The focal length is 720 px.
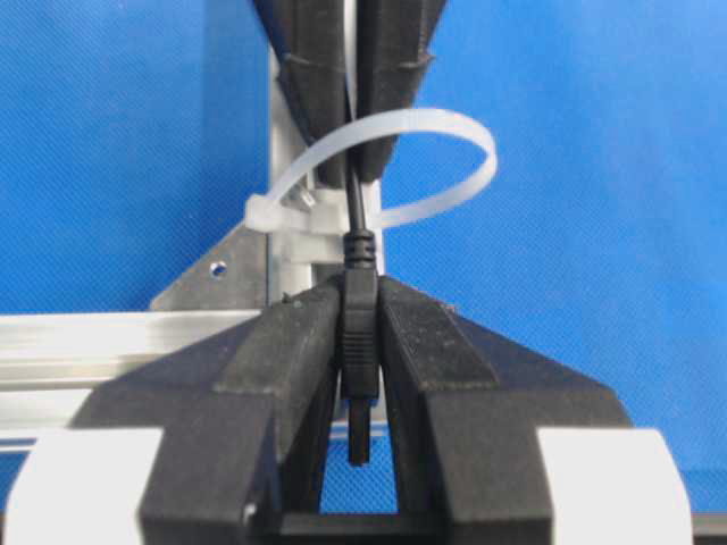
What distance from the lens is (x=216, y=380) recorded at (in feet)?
0.263

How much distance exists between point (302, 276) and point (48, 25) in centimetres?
13.2

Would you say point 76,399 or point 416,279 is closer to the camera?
point 76,399

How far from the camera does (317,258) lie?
181 millimetres

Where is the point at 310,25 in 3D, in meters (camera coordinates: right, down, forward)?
(-0.008, -0.046, 0.138)

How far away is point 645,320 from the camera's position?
214 mm

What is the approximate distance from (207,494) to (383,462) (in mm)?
135

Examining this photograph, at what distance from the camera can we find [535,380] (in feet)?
0.259

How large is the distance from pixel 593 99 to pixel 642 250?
56 mm

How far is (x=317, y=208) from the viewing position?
0.181 meters

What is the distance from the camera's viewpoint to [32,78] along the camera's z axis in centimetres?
22.8

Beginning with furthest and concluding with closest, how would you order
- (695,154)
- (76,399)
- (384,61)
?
(695,154), (76,399), (384,61)

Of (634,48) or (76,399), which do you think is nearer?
(76,399)

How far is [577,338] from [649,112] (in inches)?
3.42

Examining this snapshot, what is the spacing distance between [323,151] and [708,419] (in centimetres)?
13.9

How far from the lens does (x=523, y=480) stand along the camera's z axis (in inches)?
2.54

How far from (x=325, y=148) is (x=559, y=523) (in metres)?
0.098

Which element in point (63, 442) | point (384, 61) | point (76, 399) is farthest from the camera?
point (76, 399)

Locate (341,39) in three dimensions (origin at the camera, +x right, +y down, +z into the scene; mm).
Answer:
(-2, -45, 142)

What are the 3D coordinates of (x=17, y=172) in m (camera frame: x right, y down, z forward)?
(-0.100, -0.029, 0.216)

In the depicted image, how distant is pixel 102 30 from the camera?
23.7 cm

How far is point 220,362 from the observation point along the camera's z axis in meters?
0.087

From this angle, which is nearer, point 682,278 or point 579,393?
point 579,393
